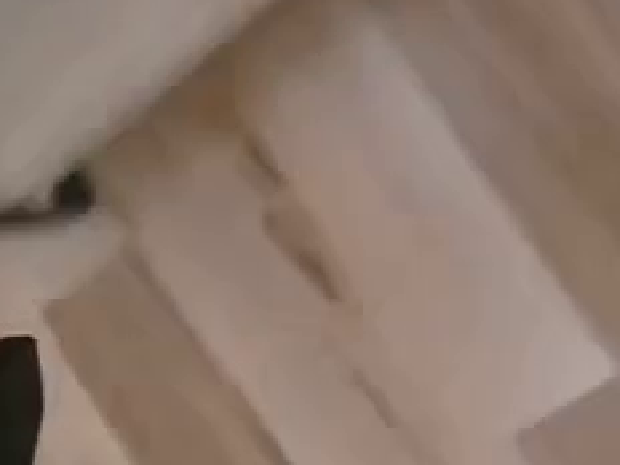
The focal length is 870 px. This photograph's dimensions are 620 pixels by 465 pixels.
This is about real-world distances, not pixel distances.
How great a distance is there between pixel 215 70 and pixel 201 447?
0.11m

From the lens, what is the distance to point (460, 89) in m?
0.23

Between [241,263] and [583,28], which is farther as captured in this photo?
[241,263]

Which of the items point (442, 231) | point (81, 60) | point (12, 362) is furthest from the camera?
point (442, 231)

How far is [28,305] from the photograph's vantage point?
26.2 centimetres

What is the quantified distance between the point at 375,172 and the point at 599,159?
5.7 cm

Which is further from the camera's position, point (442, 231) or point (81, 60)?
point (442, 231)

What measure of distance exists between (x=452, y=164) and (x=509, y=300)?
3.8 cm

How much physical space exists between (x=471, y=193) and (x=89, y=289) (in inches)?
4.52

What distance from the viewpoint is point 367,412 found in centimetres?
23.8

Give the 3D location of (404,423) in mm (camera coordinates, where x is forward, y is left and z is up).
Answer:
(236, -26, -52)

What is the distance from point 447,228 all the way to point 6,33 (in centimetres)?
12.1

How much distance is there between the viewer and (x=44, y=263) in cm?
25.9

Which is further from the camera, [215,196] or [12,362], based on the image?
[215,196]

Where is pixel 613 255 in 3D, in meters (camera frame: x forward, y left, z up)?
(0.219, -0.076, -0.006)

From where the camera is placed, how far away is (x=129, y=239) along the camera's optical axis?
0.825 feet

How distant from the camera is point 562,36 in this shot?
8.56 inches

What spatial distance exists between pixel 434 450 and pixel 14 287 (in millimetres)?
133

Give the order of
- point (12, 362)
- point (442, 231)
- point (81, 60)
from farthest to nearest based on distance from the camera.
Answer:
point (442, 231), point (81, 60), point (12, 362)

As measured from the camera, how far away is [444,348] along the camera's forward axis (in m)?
0.23

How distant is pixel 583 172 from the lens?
219mm

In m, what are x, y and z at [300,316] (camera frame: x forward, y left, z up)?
(0.240, 0.003, -0.023)

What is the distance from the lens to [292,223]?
0.24 meters
